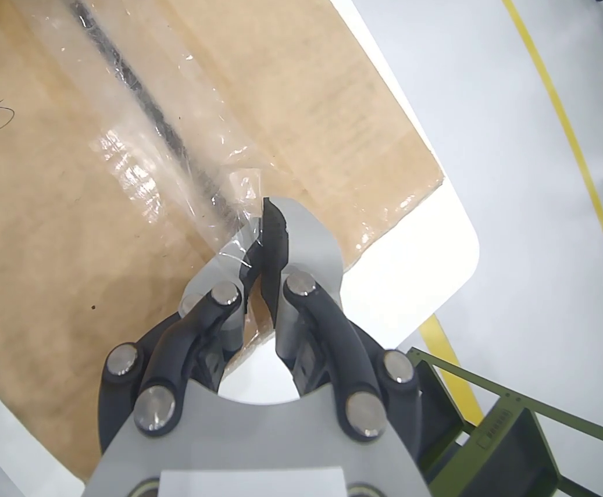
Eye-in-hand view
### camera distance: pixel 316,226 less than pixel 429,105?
yes

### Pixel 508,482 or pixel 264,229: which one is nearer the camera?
pixel 264,229

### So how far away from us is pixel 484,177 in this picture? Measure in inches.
52.9 inches

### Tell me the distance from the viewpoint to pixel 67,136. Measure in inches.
4.2 inches

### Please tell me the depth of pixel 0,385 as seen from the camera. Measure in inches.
3.9 inches

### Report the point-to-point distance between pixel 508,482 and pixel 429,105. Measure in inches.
51.4 inches

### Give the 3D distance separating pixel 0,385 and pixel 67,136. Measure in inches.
4.3 inches

